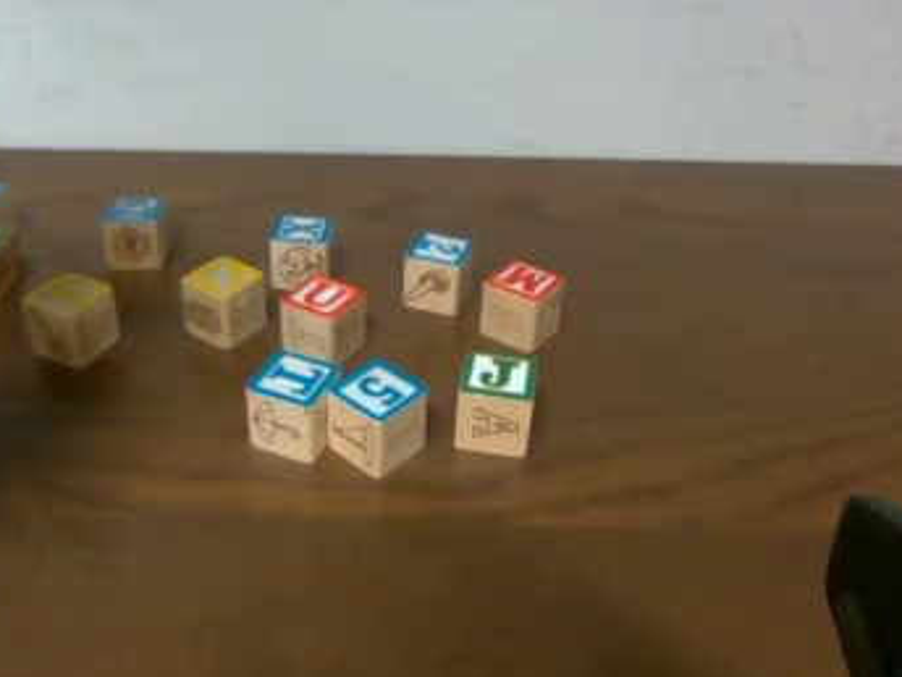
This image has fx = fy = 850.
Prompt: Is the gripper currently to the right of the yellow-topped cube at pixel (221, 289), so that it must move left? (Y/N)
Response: Y

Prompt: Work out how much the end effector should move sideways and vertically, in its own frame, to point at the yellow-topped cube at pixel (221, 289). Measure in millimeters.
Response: left by 77; down by 102

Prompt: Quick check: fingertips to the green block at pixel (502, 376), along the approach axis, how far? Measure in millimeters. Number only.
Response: 232

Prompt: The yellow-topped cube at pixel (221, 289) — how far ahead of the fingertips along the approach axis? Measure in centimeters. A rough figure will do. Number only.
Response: 29

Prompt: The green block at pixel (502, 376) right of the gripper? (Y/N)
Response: Y

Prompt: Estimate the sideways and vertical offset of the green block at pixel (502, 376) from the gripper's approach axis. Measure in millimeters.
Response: right by 49; down by 112

